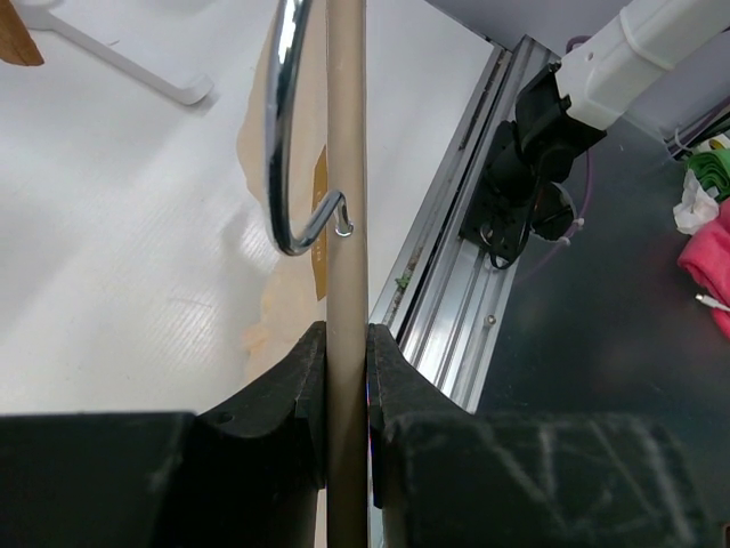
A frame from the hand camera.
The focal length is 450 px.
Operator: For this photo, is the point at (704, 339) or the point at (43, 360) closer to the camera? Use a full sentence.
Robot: Comparing the point at (704, 339) and the point at (43, 360), the smaller distance from the camera belongs to the point at (43, 360).
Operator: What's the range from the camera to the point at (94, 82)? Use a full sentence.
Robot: In this image, the depth of the point at (94, 82) is roughly 42 centimeters.
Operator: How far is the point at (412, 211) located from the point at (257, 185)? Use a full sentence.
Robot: The direct distance between the point at (412, 211) and the point at (257, 185) works out to 17 centimeters.
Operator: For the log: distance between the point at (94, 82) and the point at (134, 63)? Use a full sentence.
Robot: Taking depth into account, the point at (94, 82) and the point at (134, 63) are 4 centimeters apart.
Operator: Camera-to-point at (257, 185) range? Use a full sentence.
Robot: The point at (257, 185) is at a depth of 43 centimeters.
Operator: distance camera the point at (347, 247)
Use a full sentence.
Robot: The distance between the lens and the point at (347, 247) is 12 centimeters.
